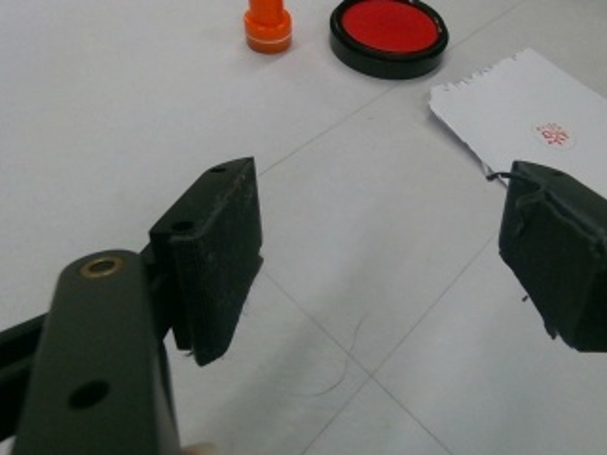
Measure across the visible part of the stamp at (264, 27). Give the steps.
Actual span ≈ 2.4 cm
Edge pixels: (245, 27), (291, 27)
Span in the image = 291 - 245 = 46 px
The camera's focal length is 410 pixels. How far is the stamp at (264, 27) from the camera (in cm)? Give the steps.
Distance from the camera = focal length × actual span / span in the image = 410 × 2.4 / 46 = 21.4 cm
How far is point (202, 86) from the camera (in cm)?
20.6
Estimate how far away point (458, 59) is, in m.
0.24
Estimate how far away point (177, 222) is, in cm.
8.0
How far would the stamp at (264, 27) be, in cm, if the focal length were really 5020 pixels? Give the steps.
Distance from the camera = focal length × actual span / span in the image = 5020 × 2.4 / 46 = 261.9 cm
